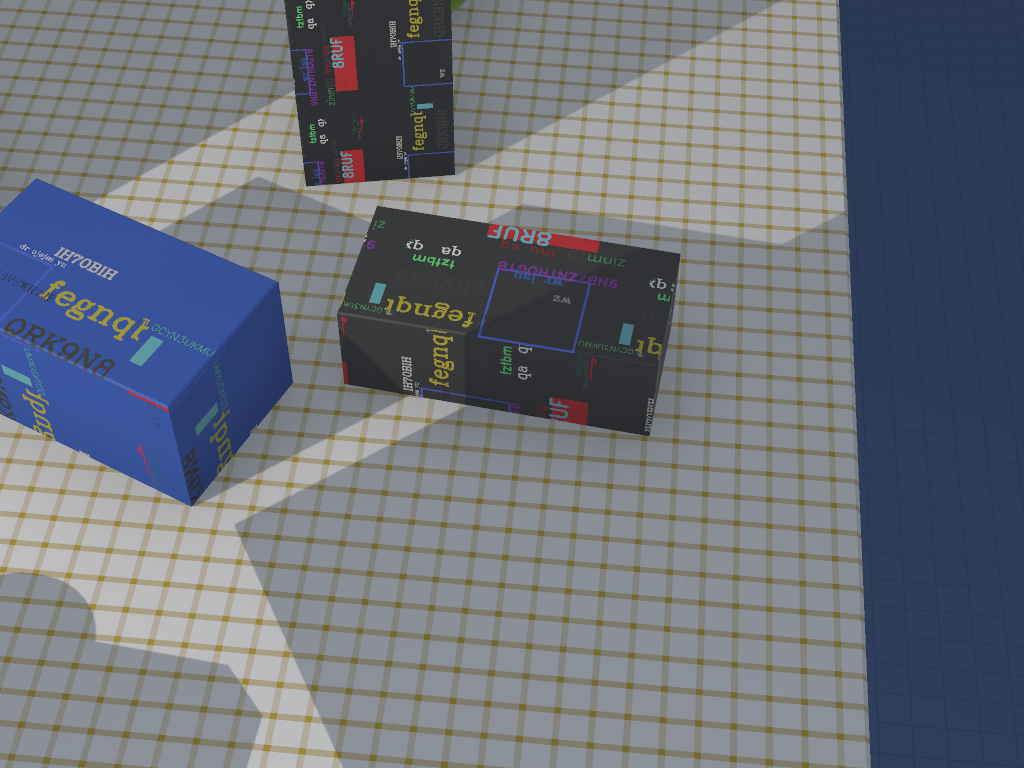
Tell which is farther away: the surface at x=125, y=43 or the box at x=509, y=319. surface at x=125, y=43
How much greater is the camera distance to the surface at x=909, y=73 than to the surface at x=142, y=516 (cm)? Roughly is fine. 121
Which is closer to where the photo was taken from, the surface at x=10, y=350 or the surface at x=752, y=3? surface at x=10, y=350
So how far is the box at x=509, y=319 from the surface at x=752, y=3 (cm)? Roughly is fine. 30
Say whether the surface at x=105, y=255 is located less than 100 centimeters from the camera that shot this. yes
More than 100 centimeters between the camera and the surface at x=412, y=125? no
